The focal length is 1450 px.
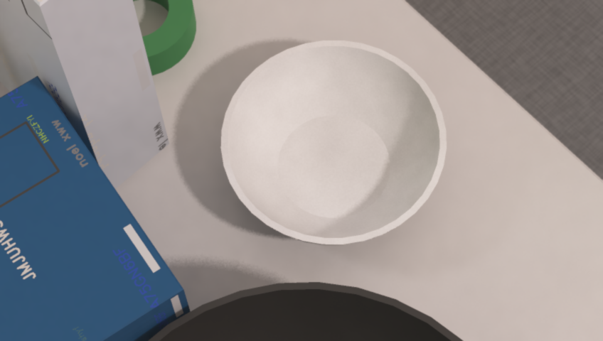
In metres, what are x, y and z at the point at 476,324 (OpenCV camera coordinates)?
(0.079, 0.069, 0.653)

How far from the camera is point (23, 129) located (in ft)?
1.973

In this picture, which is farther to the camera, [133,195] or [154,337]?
[133,195]

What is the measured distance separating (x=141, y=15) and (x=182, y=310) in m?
0.190

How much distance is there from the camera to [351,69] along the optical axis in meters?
0.683

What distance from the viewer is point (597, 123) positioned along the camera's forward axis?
64.26 inches

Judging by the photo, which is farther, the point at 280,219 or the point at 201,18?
the point at 201,18

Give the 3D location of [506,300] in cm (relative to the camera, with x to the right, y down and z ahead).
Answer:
(9.3, 5.9, 65.7)

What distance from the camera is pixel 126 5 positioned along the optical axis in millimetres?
569

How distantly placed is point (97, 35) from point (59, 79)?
0.030 m

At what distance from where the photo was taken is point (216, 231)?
2.210 ft

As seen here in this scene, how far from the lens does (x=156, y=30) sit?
69.6cm

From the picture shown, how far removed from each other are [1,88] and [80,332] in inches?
7.29

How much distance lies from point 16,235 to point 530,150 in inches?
9.77

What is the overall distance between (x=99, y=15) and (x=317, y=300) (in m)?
0.145

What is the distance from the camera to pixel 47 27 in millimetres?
538

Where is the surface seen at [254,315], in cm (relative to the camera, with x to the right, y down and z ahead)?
(-2.0, 6.0, 59.9)

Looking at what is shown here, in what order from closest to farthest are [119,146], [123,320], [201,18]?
[123,320] < [119,146] < [201,18]

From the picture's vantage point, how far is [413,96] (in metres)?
0.672

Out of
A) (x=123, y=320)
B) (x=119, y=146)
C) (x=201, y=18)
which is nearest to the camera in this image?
(x=123, y=320)

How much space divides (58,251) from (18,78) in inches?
4.51

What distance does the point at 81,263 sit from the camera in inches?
22.70
